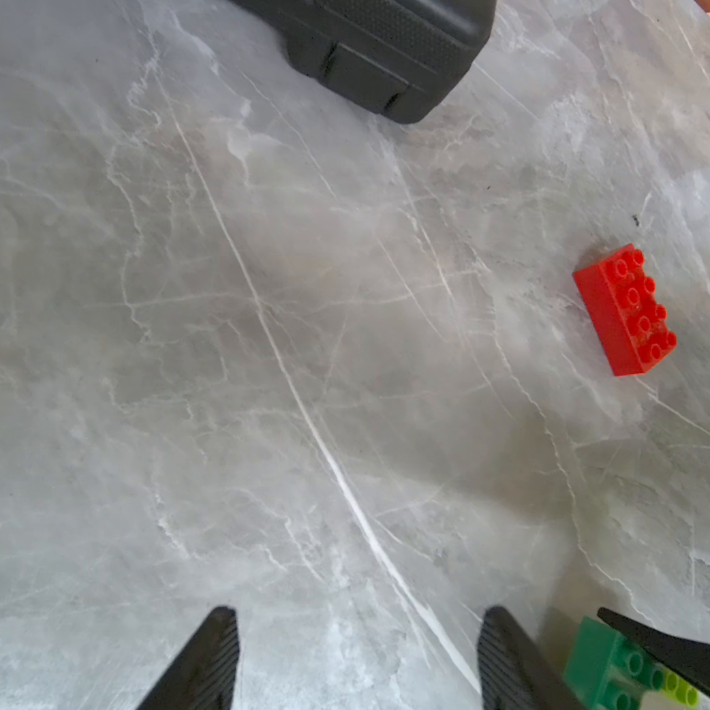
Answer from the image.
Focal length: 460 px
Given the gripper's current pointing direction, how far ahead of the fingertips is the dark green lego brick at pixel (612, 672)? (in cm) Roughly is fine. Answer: 7
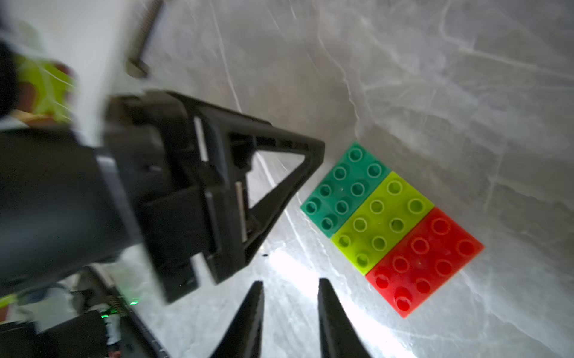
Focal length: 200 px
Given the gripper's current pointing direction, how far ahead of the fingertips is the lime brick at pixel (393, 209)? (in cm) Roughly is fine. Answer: 5
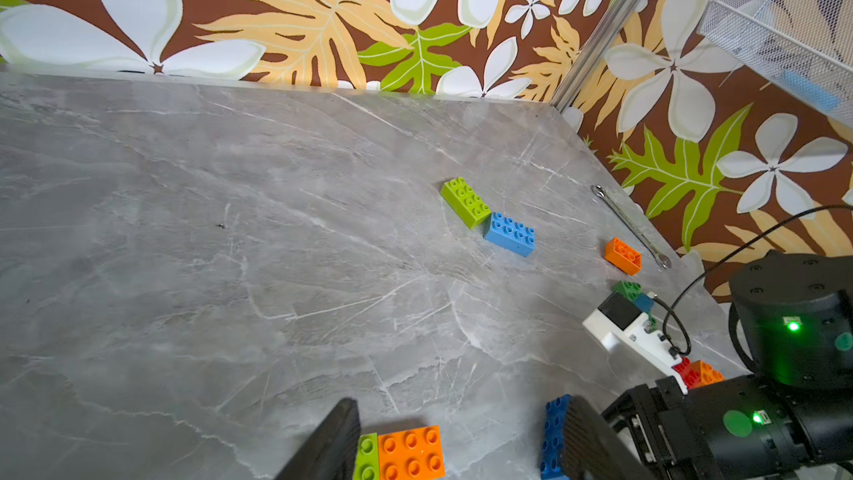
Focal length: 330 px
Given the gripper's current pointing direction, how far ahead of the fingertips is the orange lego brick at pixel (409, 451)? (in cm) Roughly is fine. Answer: 9
